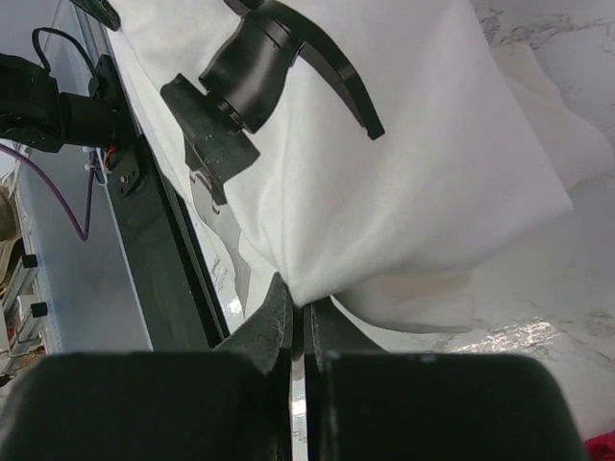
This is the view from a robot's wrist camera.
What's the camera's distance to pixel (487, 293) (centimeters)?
~21.1 centimeters
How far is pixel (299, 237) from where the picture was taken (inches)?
~4.4 inches
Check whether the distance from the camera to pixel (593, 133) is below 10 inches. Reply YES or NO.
YES
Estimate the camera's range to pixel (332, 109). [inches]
~4.4 inches
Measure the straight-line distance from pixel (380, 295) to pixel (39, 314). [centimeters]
~84.5 centimeters
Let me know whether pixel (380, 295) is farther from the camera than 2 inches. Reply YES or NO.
YES
